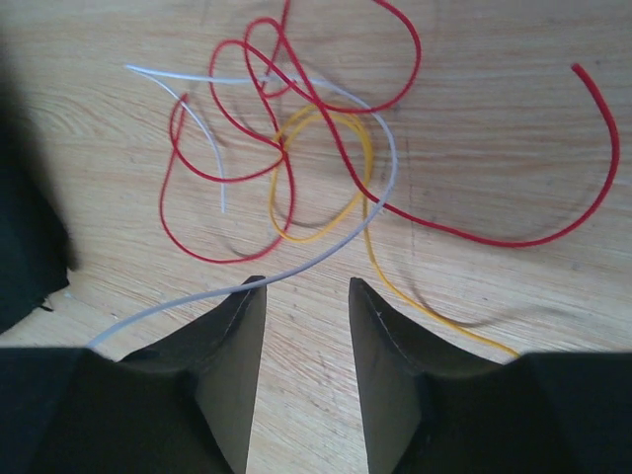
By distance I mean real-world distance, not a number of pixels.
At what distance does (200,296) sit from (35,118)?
0.672 feet

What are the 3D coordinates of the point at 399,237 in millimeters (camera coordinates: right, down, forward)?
(36, -1, 173)

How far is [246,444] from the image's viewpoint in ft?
0.365

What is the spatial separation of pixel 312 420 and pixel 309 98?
0.578ft

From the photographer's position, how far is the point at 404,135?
161 millimetres

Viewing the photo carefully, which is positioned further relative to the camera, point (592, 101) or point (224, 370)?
point (592, 101)

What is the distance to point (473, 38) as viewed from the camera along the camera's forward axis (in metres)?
0.141

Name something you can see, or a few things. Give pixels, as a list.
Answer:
- white strand (392, 178)
- yellow strand (339, 216)

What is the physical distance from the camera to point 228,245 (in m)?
0.227

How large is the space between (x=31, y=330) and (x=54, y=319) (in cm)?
6.0

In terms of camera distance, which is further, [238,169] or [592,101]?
[238,169]

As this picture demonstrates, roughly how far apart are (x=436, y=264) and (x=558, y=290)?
4.6cm

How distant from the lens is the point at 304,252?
20.1cm

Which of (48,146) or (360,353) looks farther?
(48,146)

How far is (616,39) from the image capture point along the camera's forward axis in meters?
0.121

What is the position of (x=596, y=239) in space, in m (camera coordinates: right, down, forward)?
(0.099, 0.000, 0.136)

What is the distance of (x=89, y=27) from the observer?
246mm

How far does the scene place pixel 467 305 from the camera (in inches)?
6.46
